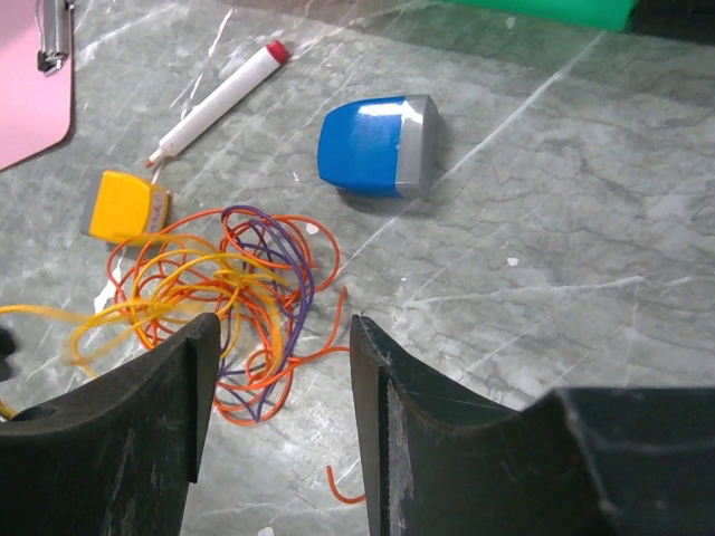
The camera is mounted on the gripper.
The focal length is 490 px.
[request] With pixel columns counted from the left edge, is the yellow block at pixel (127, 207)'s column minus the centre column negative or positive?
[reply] Negative.
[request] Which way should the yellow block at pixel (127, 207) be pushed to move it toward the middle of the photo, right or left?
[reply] Right.
